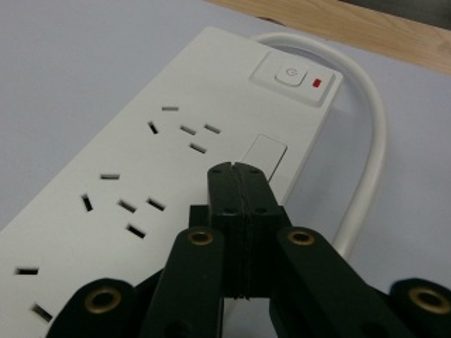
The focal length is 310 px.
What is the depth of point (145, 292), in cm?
6.3
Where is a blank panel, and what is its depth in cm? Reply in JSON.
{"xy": [265, 157], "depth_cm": 13.1}
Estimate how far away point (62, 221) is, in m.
0.114
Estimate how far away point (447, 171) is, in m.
0.160
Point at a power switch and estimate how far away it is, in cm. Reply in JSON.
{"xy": [289, 76], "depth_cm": 15.6}
